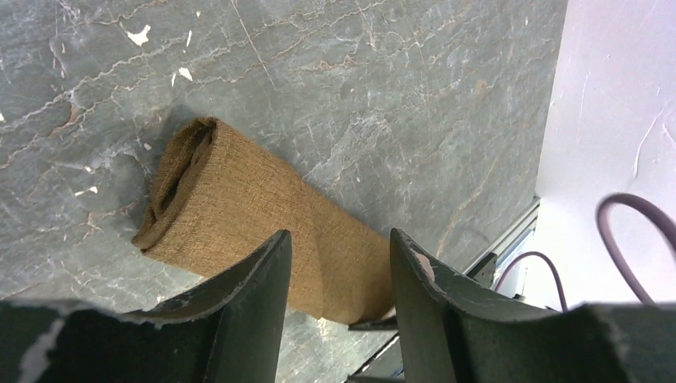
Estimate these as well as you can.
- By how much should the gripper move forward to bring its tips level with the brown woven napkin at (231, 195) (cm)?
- Still 4.0 cm.
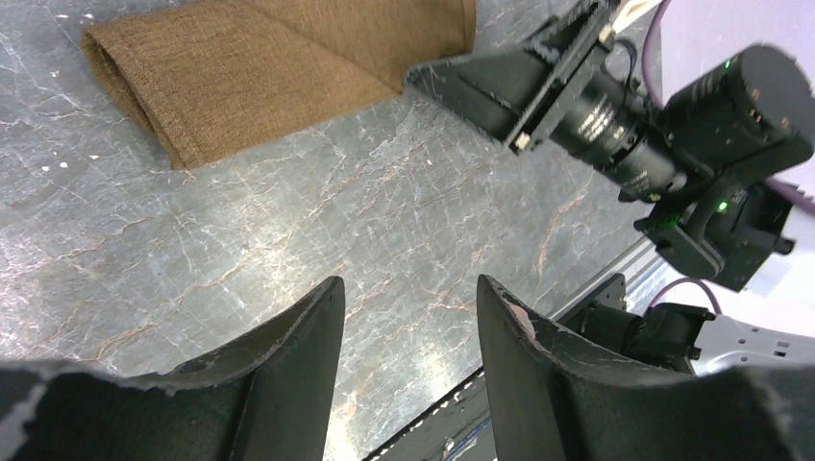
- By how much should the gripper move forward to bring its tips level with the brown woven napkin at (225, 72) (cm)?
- Still 13.9 cm.
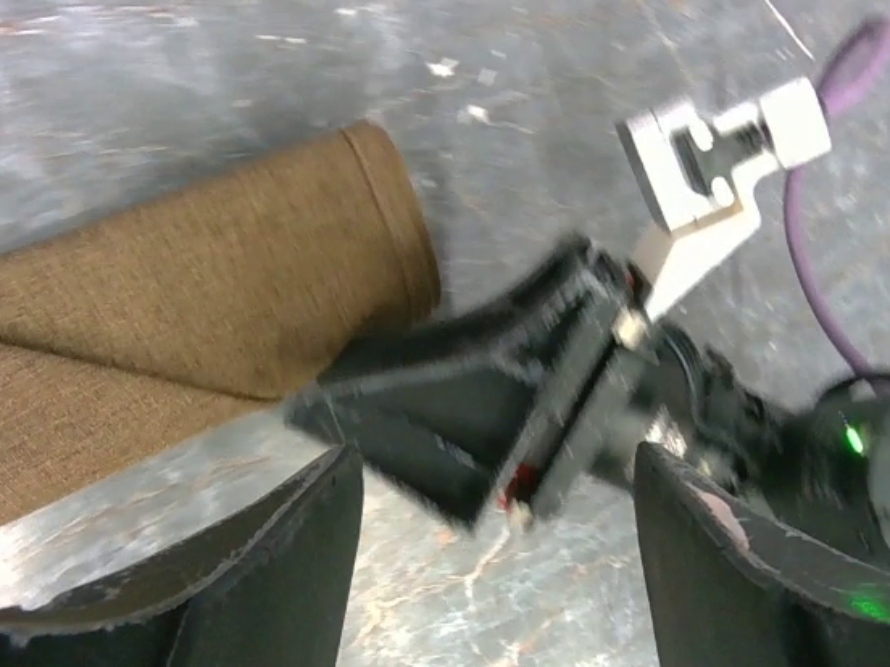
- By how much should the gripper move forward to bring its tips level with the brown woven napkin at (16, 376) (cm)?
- Still 6.2 cm.
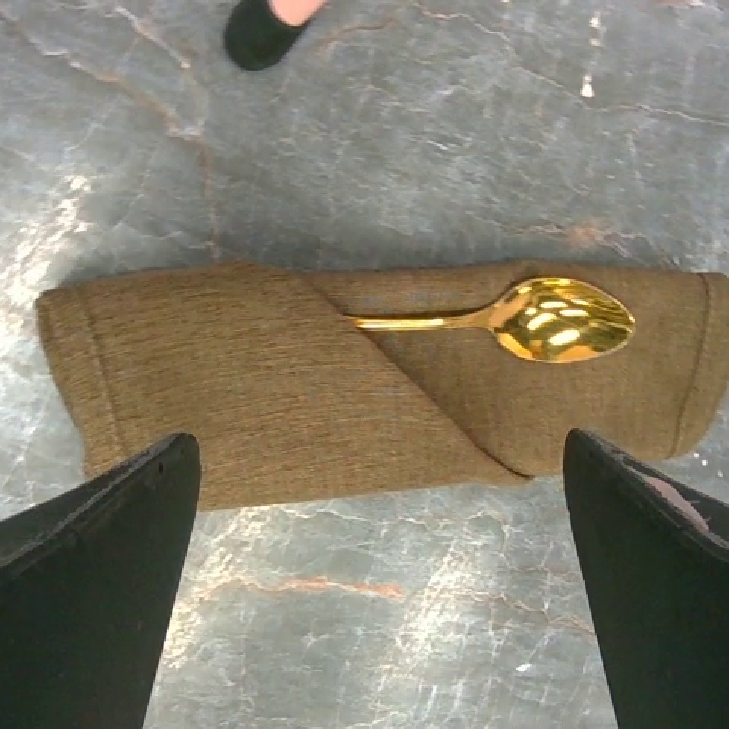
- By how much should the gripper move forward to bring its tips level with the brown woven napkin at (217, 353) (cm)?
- Still 5.2 cm.
